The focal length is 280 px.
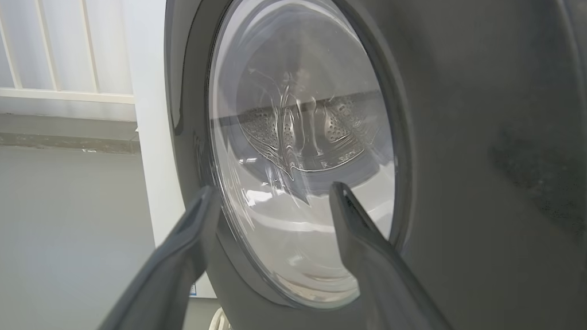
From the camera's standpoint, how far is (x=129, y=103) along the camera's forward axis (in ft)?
4.02

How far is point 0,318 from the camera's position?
0.53 metres

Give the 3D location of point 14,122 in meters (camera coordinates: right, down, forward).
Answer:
(-1.249, -0.187, 1.179)

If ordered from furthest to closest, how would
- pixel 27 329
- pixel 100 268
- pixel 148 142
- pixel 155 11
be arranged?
pixel 100 268 → pixel 27 329 → pixel 148 142 → pixel 155 11

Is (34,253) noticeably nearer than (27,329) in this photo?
No

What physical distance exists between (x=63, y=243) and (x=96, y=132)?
2.102ft

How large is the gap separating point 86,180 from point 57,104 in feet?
1.78

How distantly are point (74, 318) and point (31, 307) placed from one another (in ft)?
0.33

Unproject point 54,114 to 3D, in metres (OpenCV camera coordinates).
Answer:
(-1.114, -0.233, 1.245)

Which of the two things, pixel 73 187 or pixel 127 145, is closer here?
pixel 73 187

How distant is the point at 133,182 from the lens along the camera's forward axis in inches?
38.85

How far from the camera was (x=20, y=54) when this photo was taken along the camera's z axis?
40.87 inches

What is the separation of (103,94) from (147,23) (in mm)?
998

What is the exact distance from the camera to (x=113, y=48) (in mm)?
1066

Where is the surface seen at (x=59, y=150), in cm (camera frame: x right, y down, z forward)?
(-96.7, -5.5, 112.3)

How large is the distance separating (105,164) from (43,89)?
463mm

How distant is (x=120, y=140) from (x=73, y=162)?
0.19m

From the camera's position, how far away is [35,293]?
0.59m

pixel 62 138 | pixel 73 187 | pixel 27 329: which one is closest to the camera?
pixel 27 329

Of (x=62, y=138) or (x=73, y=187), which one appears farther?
(x=62, y=138)

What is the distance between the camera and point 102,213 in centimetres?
83.4

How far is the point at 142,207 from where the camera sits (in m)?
0.87

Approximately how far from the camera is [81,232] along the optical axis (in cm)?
76.0
